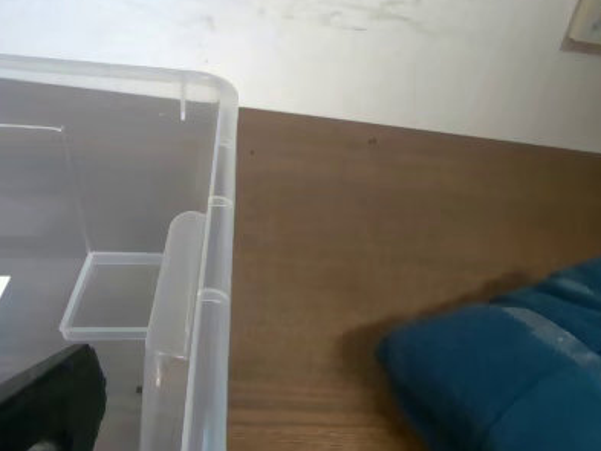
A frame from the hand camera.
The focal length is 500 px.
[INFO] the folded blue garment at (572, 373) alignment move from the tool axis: Right by 10.0 cm, down by 8.8 cm
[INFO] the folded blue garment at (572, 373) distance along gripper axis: 8.8 cm
